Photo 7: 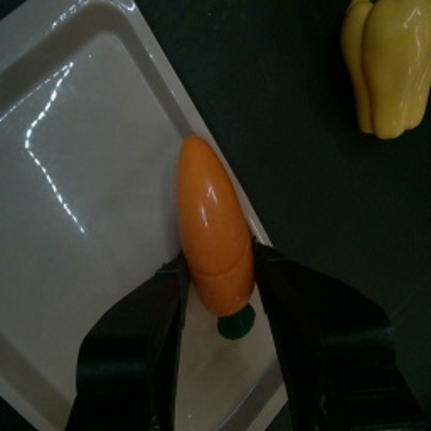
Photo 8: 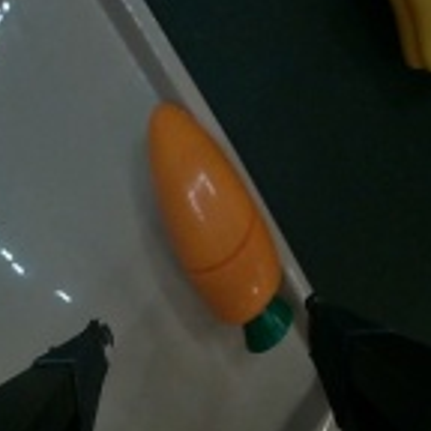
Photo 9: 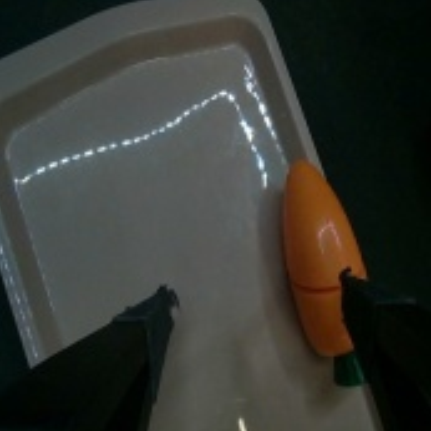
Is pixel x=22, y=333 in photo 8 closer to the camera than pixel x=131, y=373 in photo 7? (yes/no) no
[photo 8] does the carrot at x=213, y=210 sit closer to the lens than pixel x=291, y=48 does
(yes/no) yes
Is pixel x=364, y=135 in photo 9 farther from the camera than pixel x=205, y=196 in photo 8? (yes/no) yes
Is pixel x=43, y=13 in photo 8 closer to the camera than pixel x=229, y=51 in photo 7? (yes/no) no
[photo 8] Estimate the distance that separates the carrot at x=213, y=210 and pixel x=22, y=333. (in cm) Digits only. 8.7
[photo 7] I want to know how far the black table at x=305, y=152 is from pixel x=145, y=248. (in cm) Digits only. 9.9
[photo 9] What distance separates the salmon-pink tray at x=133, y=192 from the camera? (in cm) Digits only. 17.7
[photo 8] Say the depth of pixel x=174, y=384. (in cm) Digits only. 19.8
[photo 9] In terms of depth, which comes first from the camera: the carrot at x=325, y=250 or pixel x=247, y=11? carrot at x=325, y=250
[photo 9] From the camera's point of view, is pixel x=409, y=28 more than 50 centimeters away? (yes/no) no
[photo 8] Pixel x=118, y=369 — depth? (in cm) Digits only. 19.3
